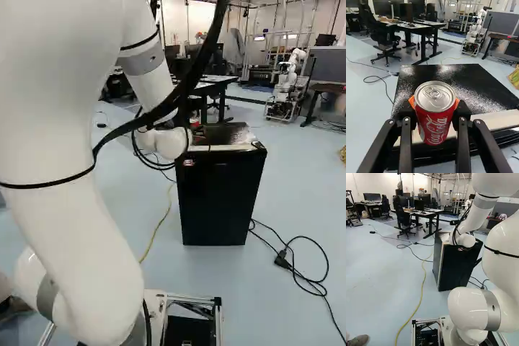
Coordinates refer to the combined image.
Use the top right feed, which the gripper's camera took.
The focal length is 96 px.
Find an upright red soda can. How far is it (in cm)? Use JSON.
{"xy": [436, 126], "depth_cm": 13.7}
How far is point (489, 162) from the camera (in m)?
0.087
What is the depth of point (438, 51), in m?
2.934
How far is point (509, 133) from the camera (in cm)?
25.9
